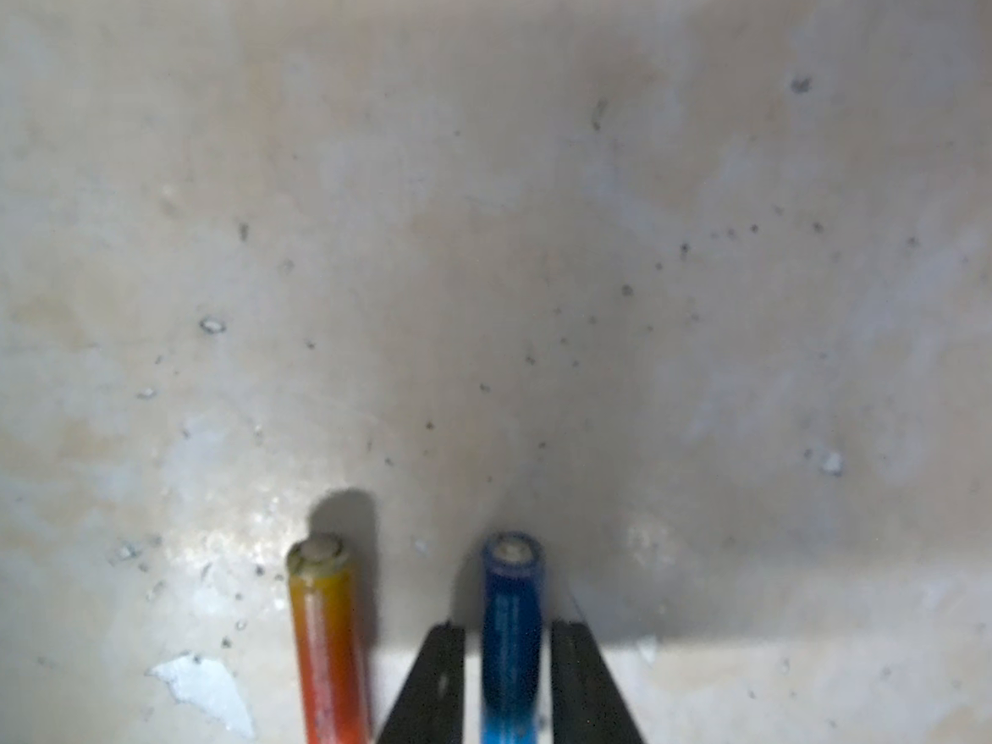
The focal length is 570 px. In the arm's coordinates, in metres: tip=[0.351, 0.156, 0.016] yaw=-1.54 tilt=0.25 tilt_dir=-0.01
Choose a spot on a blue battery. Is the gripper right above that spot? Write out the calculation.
Blue battery: pixel (511, 664)
Spot straight below the gripper: (483, 661)
Gap right in the picture ≈ 0.004 m
Gap up in the picture ≈ 0.003 m
Picture right, in the arm's axes = (cos(yaw), sin(yaw)) = (cos(-1.54), sin(-1.54)) = (0.031, -1.000)
Picture up, in the arm's axes = (-sin(yaw), cos(yaw)) = (1.000, 0.031)
Move = gap right × picture right + gap up × picture up = 0.004 × (0.031, -1.000) + 0.003 × (1.000, 0.031) = (0.003, -0.004) m
New position = tip + move = (0.351, 0.156) + (0.003, -0.004) = (0.354, 0.152) m
Distance to move = √(0.003² + (-0.004)²) = 0.005 m
Lined up (within 0.02 m)? 0.005 < 0.02, so yes
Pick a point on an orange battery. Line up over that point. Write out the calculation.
Orange battery: pixel (327, 673)
Spot straight below the gripper: (483, 661)
Gap right in the picture ≈ -0.024 m
Gap up in the picture ≈ 0.003 m
Picture right, in the arm's axes = (cos(yaw), sin(yaw)) = (cos(-1.54), sin(-1.54)) = (0.031, -1.000)
Picture up, in the arm's axes = (-sin(yaw), cos(yaw)) = (1.000, 0.031)
Move = gap right × picture right + gap up × picture up = -0.024 × (0.031, -1.000) + 0.003 × (1.000, 0.031) = (0.002, 0.024) m
New position = tip + move = (0.351, 0.156) + (0.002, 0.024) = (0.353, 0.180) m
Distance to move = √(0.002² + 0.024²) = 0.024 m
Lined up before the move (within 0.02 m)? 0.024 ≥ 0.02, so no
